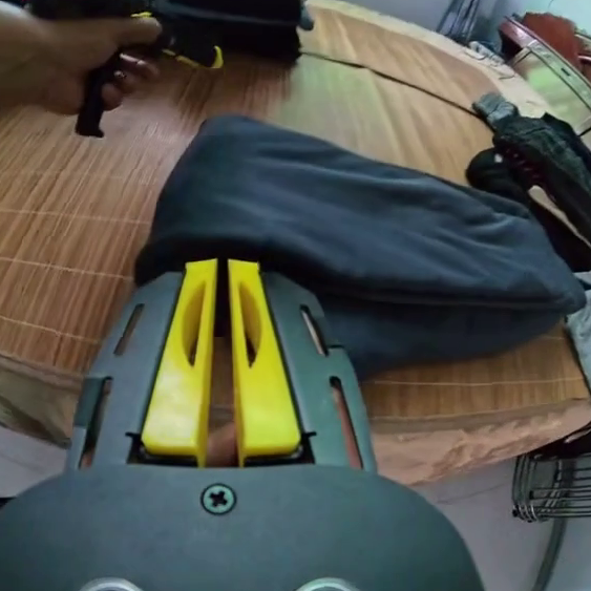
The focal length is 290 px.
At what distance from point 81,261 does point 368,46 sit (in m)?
0.993

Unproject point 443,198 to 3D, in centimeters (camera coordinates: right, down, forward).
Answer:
(20.3, -12.3, 36.2)

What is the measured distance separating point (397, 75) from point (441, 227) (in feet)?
1.966

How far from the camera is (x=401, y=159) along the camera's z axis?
1.556 ft

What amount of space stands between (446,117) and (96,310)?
2.729ft

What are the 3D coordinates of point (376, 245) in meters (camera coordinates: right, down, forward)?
(0.085, -0.050, 0.300)

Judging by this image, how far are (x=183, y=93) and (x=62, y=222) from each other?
32.0cm

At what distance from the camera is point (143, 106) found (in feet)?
1.253

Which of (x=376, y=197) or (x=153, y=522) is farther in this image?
(x=376, y=197)

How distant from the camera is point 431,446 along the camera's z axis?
29.1cm

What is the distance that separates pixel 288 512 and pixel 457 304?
319 millimetres

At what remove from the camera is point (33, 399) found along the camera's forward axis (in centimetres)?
21.0

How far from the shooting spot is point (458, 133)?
1.951ft

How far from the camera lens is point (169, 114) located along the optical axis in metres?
0.385

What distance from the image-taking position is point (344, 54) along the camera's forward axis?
0.632 meters

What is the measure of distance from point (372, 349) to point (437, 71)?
40.56 inches

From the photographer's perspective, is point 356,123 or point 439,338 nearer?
point 439,338

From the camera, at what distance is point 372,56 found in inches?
26.63

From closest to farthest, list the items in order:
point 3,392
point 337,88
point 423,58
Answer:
point 3,392
point 337,88
point 423,58

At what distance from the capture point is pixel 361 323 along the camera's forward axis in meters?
0.279

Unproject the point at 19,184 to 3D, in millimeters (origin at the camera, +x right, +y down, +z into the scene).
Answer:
(-382, -158, 271)

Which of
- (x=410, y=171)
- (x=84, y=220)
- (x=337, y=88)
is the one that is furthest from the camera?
(x=337, y=88)

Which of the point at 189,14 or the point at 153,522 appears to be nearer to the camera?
the point at 153,522
